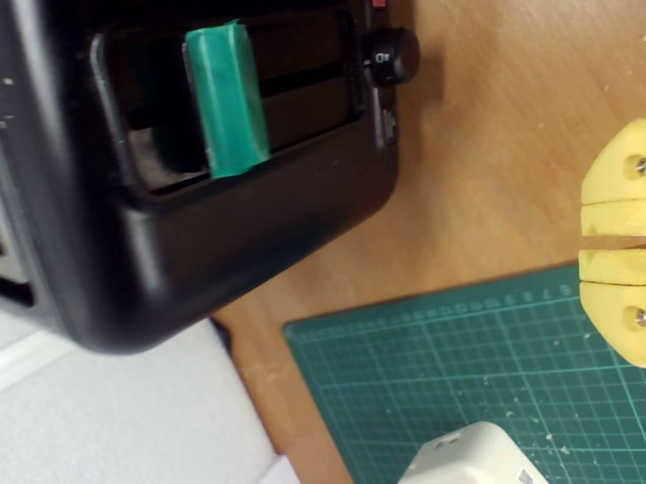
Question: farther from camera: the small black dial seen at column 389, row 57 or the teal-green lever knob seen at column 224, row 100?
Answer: The small black dial.

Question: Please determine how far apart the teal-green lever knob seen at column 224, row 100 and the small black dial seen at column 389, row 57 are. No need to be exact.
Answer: 16 centimetres.

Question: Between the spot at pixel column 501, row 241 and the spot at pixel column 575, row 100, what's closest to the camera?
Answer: The spot at pixel column 575, row 100.

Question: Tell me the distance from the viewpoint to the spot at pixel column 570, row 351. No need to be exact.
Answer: 40 centimetres.

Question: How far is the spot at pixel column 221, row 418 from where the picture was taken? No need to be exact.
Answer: 67 centimetres.

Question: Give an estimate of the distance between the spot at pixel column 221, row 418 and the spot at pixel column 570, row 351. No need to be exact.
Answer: 45 centimetres.

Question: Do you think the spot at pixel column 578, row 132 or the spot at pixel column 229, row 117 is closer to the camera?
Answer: The spot at pixel column 229, row 117.

